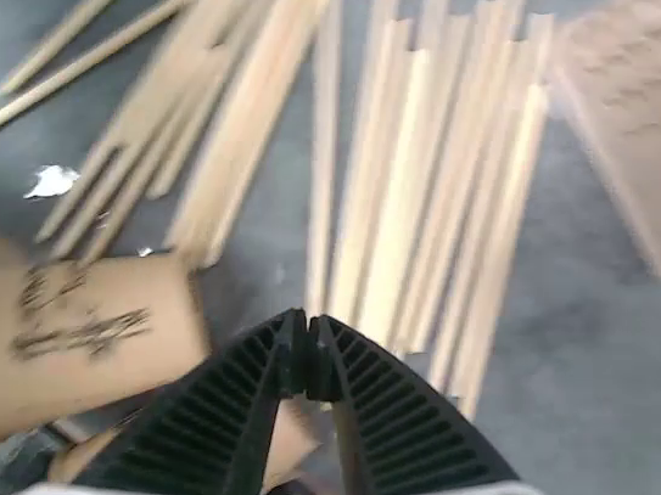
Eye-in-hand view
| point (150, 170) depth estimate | 26.9 centimetres. |
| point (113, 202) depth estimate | 27.0 centimetres. |
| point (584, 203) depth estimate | 26.9 centimetres. |
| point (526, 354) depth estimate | 27.2 centimetres. |
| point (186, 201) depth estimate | 26.8 centimetres. |
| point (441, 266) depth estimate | 26.9 centimetres. |
